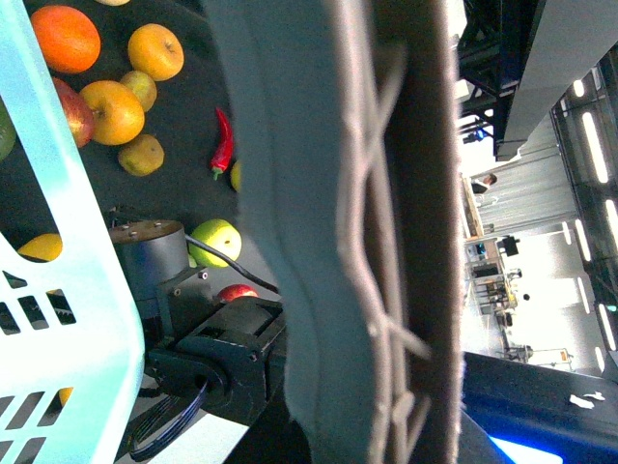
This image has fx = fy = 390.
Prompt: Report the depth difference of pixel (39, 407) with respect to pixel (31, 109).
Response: 0.042 m.

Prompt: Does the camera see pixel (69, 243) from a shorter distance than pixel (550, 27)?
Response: Yes.

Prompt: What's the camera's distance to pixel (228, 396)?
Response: 0.214 m.

